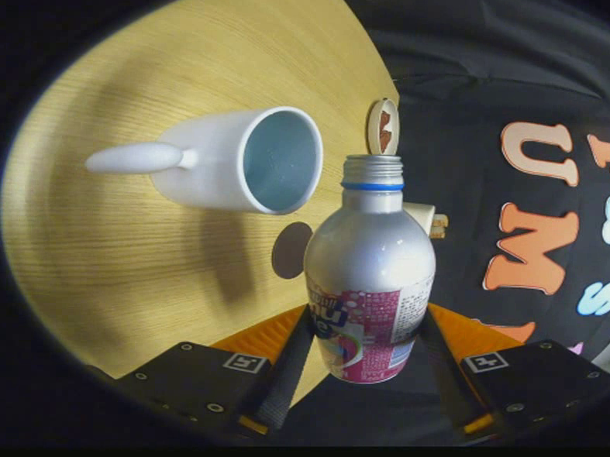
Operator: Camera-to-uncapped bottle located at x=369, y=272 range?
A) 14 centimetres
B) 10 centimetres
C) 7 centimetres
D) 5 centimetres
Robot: B
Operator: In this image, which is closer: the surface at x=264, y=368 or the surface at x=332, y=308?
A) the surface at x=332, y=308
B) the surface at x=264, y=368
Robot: B
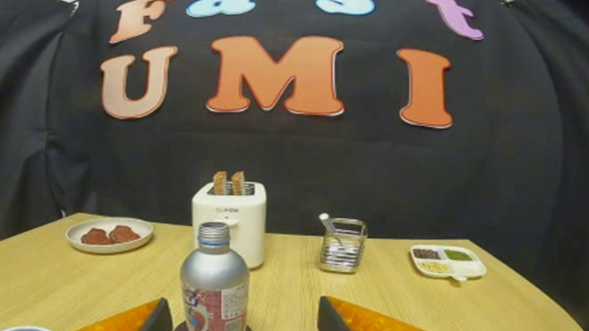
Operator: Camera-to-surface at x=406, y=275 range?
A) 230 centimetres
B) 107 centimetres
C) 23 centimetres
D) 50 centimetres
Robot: D
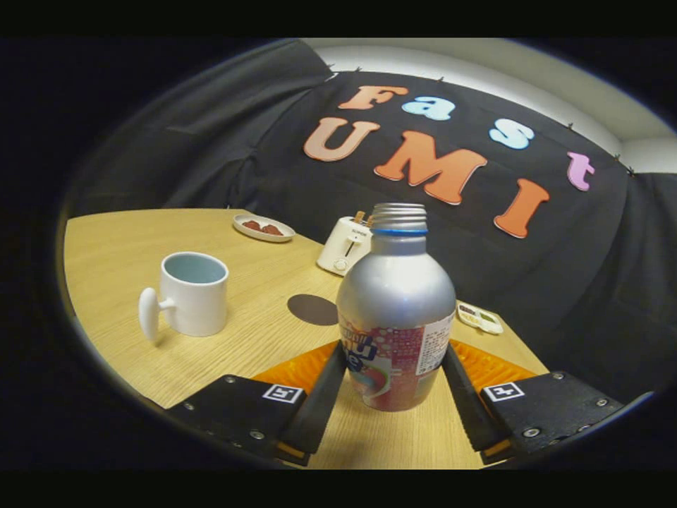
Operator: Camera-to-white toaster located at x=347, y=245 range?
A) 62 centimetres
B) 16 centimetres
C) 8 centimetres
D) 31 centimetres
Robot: A
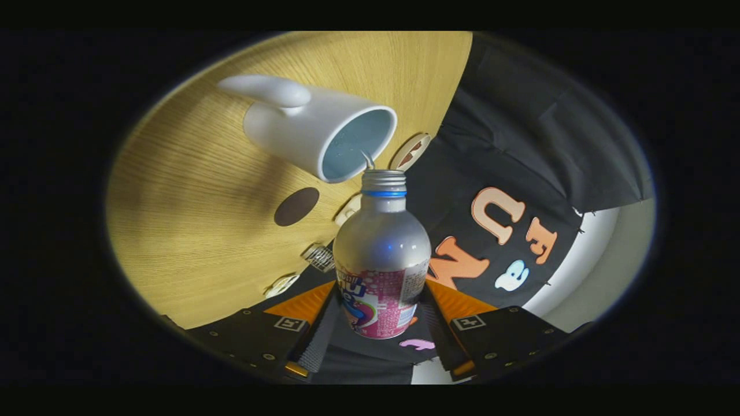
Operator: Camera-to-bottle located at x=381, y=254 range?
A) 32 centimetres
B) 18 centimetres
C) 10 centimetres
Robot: C
